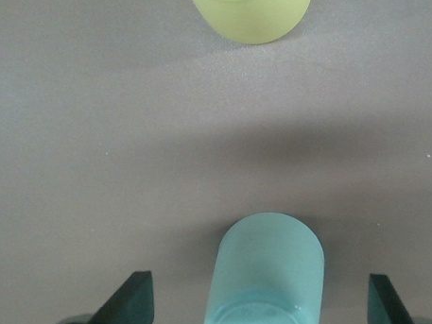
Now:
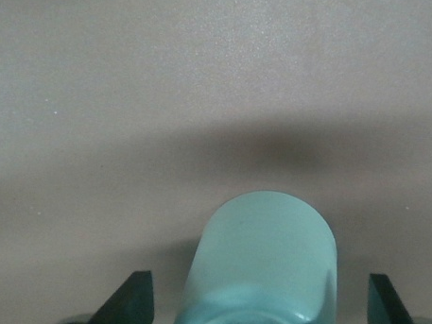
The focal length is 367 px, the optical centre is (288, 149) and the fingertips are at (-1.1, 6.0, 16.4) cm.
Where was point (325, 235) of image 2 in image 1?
[316, 248]
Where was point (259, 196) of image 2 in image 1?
[264, 217]
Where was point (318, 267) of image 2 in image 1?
[310, 273]
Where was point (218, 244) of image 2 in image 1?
[236, 256]
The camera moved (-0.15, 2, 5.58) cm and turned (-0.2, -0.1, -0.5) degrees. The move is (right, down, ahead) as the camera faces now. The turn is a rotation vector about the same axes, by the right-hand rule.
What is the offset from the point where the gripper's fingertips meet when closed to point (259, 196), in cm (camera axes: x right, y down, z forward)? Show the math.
Match in image 1: (264, 217)
Lens distortion: small
Corrected for the turn = (264, 217) rotated by (0.2, 0.1, 0.5) degrees = (264, 215)
Parallax in y = 215 − 196 = 19 px
Pixels from centre = 215 − 149 = 66 px
Depth = (focal length × move down − pixels from centre × move ahead) ÷ parallax = (367 × 2 − 66 × 5.58) ÷ 19 = (734 − 368.28) ÷ 19 = 365.72 ÷ 19 = 19.2 cm
Right of the camera = (x − centre x) × depth ÷ focal length = (259 − 288) × 19.2 ÷ 367 = -1.5 cm
Down from the camera = (y − centre y) × depth ÷ focal length = (196 − 149) × 19.2 ÷ 367 = 2.5 cm
Offset = (right, down, depth) − fingertips = (-1.5, 2.5, 19.2) − (-1.1, 6.0, 16.4) = (-0.4, -3.5, 2.8) cm
Would the fingertips close on that exact spot? no
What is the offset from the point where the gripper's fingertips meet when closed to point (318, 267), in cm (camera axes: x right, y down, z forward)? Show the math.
Match in image 1: (310, 273)
Lens distortion: small
Corrected for the turn = (310, 273) rotated by (0.2, 0.1, 0.5) degrees = (310, 272)
Parallax in x = 310 − 318 = -8 px, too small to triangulate
Estimated depth ≈ 14.5 cm
Right of the camera = (x − centre x) × depth ÷ focal length = (318 − 288) × 14.5 ÷ 367 = 1.2 cm
Down from the camera = (y − centre y) × depth ÷ focal length = (267 − 149) × 14.5 ÷ 367 = 4.7 cm
Offset = (right, down, depth) − fingertips = (1.2, 4.7, 14.5) − (-1.1, 6.0, 16.4) = (2.3, -1.3, -1.9) cm
Would the fingertips close on that exact spot? maybe
